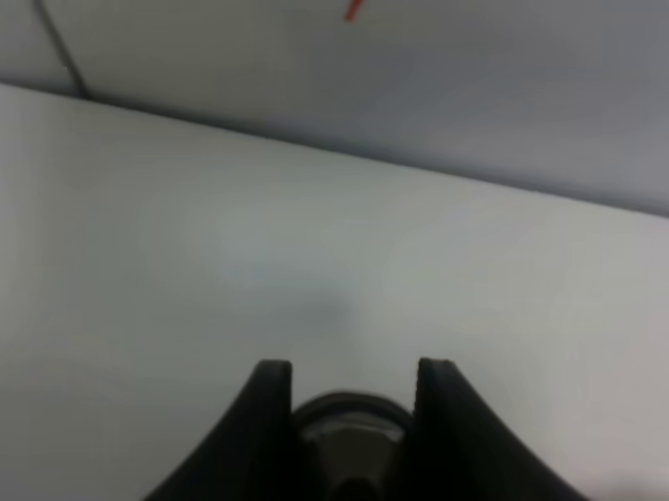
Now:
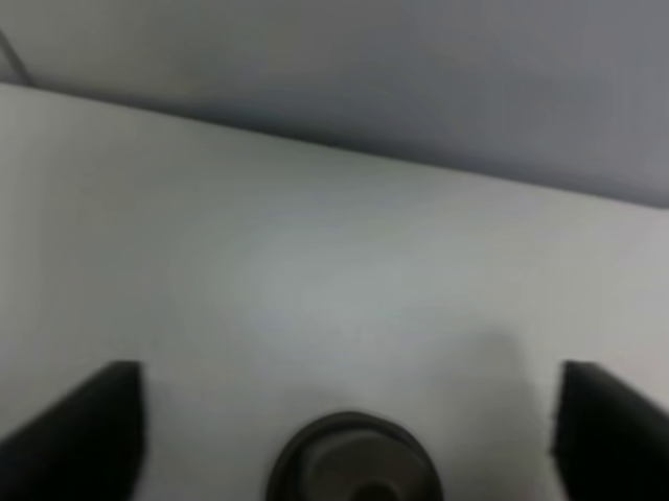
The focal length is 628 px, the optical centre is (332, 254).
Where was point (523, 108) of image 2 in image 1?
[521, 129]
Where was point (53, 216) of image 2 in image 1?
[127, 216]
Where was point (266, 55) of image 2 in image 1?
[305, 82]
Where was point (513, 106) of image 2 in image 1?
[513, 128]
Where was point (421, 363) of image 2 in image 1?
[431, 343]
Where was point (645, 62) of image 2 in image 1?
[623, 97]
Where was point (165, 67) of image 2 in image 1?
[217, 87]
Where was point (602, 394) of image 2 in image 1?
on the gripper
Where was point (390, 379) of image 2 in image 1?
[405, 355]
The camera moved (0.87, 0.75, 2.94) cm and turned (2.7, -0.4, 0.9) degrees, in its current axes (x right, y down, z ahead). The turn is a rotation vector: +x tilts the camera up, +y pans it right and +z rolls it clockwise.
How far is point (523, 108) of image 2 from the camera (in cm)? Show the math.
In image 1: (521, 129)
Lens distortion: small
With the camera's turn undone = (521, 129) rotated by (-2.7, 0.4, -0.9) degrees = (522, 156)
Shift in y = 156 − 108 = 48 px
Pixels from centre = 156 − 254 = -98 px
Depth = (focal length × move down − pixels from centre × move ahead) / shift = (628 × 0.75 − (-98) × 2.94) / 48 = (471 − (-288.12)) / 48 = 759.12 / 48 = 15.8 cm
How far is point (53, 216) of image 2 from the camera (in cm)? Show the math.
In image 1: (127, 216)
Lens distortion: small
With the camera's turn undone = (127, 216) rotated by (-2.7, 0.4, -0.9) degrees = (132, 249)
Shift in x = 132 − 53 = 79 px
Pixels from centre = 132 − 332 = -200 px
Depth = (focal length × move right − pixels from centre × move ahead) / shift = (628 × 0.87 − (-200) × 2.94) / 79 = (546.36 − (-588)) / 79 = 1134.36 / 79 = 14.4 cm
